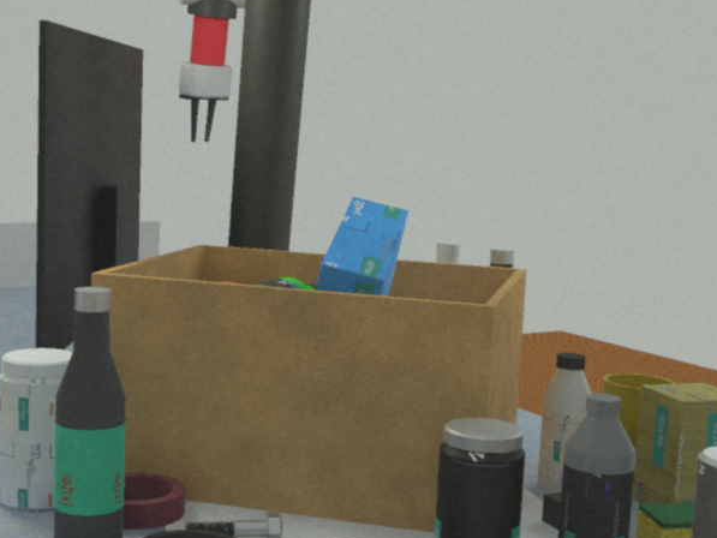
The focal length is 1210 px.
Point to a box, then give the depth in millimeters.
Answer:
(682, 436), 1202 millimeters

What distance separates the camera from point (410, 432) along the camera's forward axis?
113.3cm

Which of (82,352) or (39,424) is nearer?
(82,352)

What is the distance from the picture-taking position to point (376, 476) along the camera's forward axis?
45.09 inches

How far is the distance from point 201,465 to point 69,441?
7.77 inches

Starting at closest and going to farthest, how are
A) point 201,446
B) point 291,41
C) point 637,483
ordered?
1. point 201,446
2. point 637,483
3. point 291,41

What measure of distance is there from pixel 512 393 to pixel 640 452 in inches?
5.99

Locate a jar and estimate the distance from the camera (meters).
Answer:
(479, 492), 1.011 meters

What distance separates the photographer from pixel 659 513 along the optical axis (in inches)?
44.16

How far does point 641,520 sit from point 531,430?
405 millimetres

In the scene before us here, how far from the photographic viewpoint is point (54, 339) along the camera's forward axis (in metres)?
1.377

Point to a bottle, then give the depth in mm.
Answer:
(89, 438), 1016 mm

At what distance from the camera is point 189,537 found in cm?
103.7

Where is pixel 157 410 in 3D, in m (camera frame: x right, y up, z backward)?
(-0.199, -0.140, -1.191)

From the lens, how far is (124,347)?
3.909 feet

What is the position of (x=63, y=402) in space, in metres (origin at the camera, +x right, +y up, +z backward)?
(-0.251, -0.114, -1.018)

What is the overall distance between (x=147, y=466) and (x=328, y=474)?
188mm

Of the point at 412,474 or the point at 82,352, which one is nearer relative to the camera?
the point at 82,352

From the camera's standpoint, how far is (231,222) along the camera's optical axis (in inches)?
63.27

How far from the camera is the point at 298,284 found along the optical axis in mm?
1319
